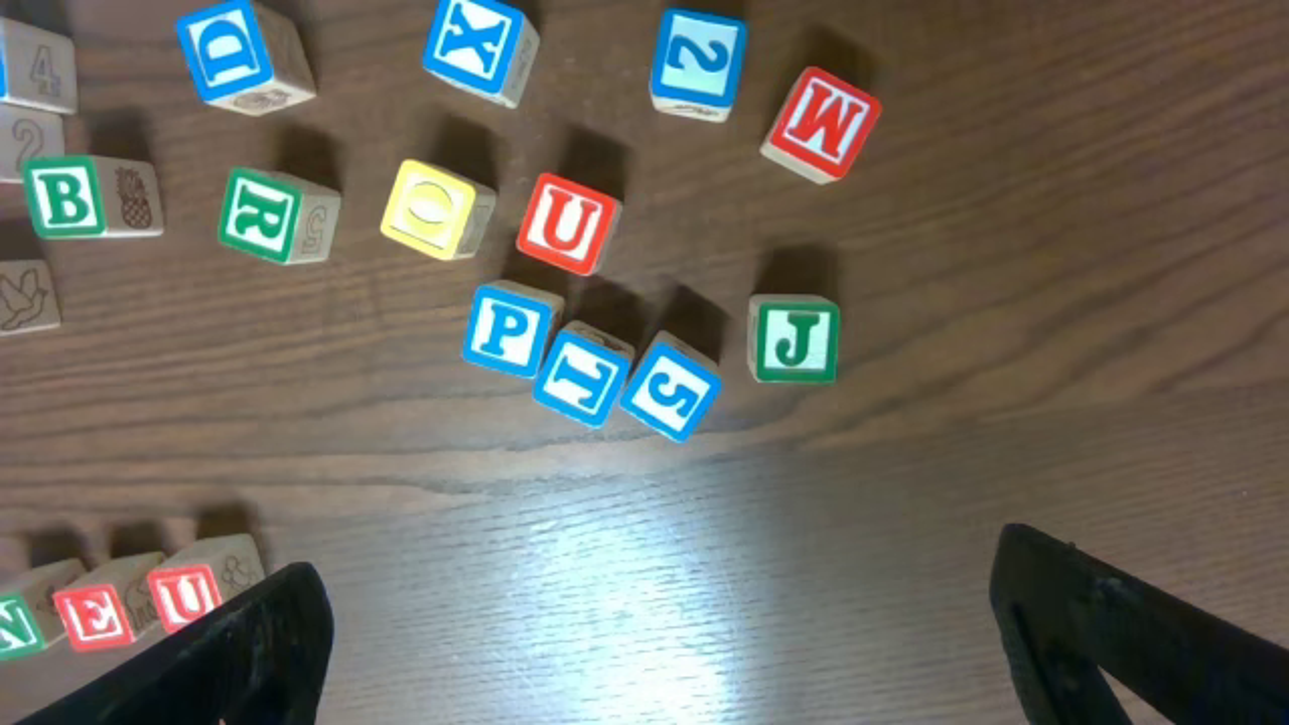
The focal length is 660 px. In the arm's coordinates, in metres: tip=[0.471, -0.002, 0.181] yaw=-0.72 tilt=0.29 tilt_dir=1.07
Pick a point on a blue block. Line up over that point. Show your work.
Blue block: at (673, 389)
Where the gripper would land: (666, 391)
Gap right in the picture: about 0.003 m
Gap up in the picture: about 0.001 m
Picture right, in the arm's axes = (cos(yaw), sin(yaw)) = (cos(-0.72), sin(-0.72)) = (0.752, -0.659)
Picture up, in the arm's axes = (-sin(yaw), cos(yaw)) = (0.659, 0.752)
Move = gap right * picture right + gap up * picture up = 0.003 * (0.752, -0.659) + 0.001 * (0.659, 0.752) = (0.003, -0.001) m
Goal = tip + move = (0.471, -0.002) + (0.003, -0.001) = (0.474, -0.003) m
Distance to move = sqrt(0.003^2 + (-0.001)^2) = 0.003 m
Lined up before moving (within 0.02 m)? 0.003 < 0.02, so yes
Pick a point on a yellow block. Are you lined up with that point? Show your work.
Yellow block: at (432, 200)
Where the gripper would land: (666, 391)
Gap right in the picture: about -0.088 m
Gap up in the picture: about 0.072 m
Picture right, in the arm's axes = (cos(yaw), sin(yaw)) = (cos(-0.72), sin(-0.72)) = (0.752, -0.659)
Picture up, in the arm's axes = (-sin(yaw), cos(yaw)) = (0.659, 0.752)
Move = gap right * picture right + gap up * picture up = -0.088 * (0.752, -0.659) + 0.072 * (0.659, 0.752) = (-0.019, 0.112) m
Goal = tip + move = (0.471, -0.002) + (-0.019, 0.112) = (0.452, 0.110) m
Distance to move = sqrt((-0.019)^2 + 0.112^2) = 0.114 m
Lined up (within 0.02 m)? 0.114 >= 0.02, so no
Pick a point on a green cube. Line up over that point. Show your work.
Green cube: at (794, 321)
Where the gripper would land: (666, 391)
Gap right in the picture: about 0.047 m
Gap up in the picture: about 0.028 m
Picture right, in the arm's axes = (cos(yaw), sin(yaw)) = (cos(-0.72), sin(-0.72)) = (0.752, -0.659)
Picture up, in the arm's axes = (-sin(yaw), cos(yaw)) = (0.659, 0.752)
Move = gap right * picture right + gap up * picture up = 0.047 * (0.752, -0.659) + 0.028 * (0.659, 0.752) = (0.054, -0.010) m
Goal = tip + move = (0.471, -0.002) + (0.054, -0.010) = (0.525, -0.012) m
Distance to move = sqrt(0.054^2 + (-0.010)^2) = 0.055 m
Lined up before moving (within 0.02 m)? 0.055 >= 0.02, so no
